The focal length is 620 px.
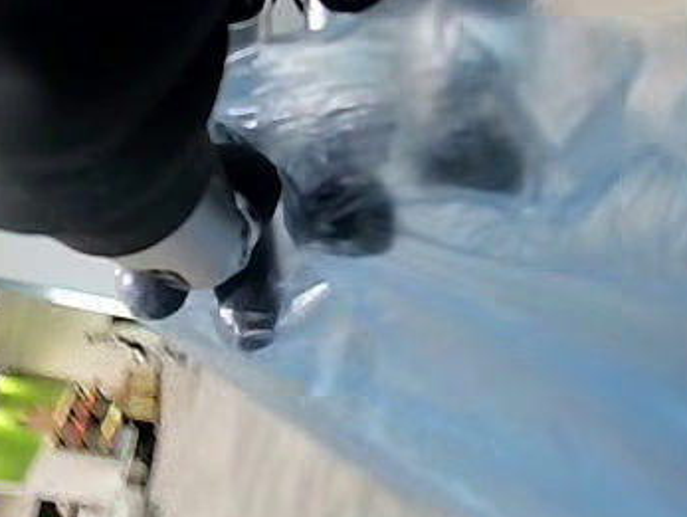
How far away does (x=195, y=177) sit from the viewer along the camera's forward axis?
80 millimetres

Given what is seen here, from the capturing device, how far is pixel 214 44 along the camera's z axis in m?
0.068

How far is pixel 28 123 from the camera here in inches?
2.13

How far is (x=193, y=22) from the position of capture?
6.2cm

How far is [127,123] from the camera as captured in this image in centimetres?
6.2

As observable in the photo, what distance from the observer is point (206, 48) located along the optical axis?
6.6 centimetres

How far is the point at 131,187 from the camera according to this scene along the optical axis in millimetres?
72

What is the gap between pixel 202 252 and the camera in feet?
0.307

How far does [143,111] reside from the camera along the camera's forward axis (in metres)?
0.063
